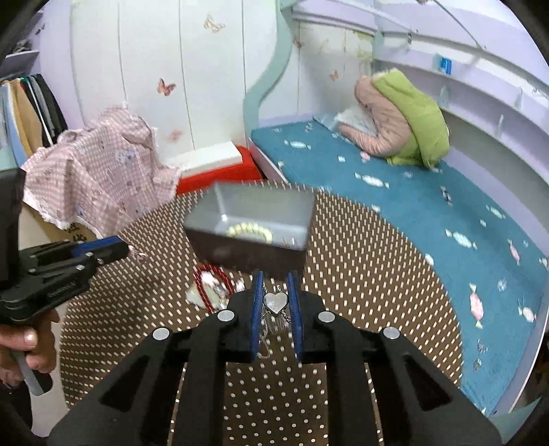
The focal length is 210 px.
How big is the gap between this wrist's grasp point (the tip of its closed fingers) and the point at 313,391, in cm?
12.9

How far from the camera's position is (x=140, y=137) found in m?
0.884

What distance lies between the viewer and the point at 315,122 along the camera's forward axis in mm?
1465

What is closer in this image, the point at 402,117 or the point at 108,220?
the point at 108,220

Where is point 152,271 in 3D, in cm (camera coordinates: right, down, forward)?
(-17.2, 6.8, 26.0)

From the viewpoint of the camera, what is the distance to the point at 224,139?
1.391 m

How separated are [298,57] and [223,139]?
81.1 cm

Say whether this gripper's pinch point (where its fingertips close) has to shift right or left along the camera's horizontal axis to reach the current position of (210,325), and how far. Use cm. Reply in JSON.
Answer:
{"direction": "left", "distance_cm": 2.4}

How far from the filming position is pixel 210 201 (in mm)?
281

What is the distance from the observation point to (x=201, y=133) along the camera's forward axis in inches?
51.06

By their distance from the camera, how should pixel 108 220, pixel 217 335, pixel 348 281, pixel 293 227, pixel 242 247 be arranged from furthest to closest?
pixel 108 220
pixel 293 227
pixel 348 281
pixel 242 247
pixel 217 335

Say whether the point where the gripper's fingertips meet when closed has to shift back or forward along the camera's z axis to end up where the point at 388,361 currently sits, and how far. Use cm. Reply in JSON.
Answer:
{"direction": "back", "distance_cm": 8.2}

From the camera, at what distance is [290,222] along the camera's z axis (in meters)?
0.304

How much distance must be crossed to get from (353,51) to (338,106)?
20.88 inches

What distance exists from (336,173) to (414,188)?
16.01 inches

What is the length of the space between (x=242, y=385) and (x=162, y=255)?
212 millimetres

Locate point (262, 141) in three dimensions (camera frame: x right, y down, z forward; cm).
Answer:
(-7.0, -51.0, 125.6)

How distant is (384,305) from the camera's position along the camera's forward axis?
0.692 feet

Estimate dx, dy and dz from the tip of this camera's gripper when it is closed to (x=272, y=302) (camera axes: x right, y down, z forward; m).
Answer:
(-0.002, 0.015, 0.002)

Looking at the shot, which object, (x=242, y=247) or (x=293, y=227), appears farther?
(x=293, y=227)

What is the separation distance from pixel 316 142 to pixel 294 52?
0.704 m

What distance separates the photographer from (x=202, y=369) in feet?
0.149

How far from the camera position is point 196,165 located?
115.1 centimetres

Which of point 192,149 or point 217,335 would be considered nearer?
point 217,335

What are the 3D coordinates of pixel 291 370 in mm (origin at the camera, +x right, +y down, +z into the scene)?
(17, 143, 170)

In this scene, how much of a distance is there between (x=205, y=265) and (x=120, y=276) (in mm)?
145

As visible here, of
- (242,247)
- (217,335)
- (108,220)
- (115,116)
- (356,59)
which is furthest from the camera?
(356,59)
